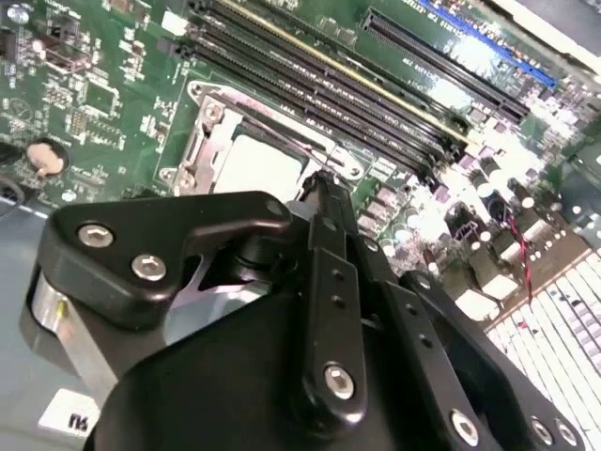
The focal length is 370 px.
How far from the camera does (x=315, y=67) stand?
17.8 centimetres

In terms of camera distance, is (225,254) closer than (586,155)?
Yes

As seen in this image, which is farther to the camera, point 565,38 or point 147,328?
point 565,38

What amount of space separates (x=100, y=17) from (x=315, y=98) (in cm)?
10.9

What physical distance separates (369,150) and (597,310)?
0.223m

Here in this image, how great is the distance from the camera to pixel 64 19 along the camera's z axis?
176 millimetres

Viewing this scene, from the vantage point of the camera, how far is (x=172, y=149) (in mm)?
212

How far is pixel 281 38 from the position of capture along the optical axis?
171mm

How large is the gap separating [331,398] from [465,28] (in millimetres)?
169

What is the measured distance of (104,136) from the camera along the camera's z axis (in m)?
0.211

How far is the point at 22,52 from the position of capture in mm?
187

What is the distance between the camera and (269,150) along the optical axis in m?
0.199

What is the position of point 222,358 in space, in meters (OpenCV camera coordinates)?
(-0.014, 0.025, 0.067)

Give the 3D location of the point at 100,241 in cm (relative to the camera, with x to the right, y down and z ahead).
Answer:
(-3.9, 0.4, 7.3)

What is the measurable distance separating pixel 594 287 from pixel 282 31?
27.6 cm

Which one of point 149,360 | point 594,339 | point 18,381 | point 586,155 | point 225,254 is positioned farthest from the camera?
point 594,339

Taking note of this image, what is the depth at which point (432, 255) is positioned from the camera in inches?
9.32

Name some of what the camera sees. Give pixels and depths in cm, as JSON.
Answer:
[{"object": "cpu", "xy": [255, 165], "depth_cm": 20.4}]
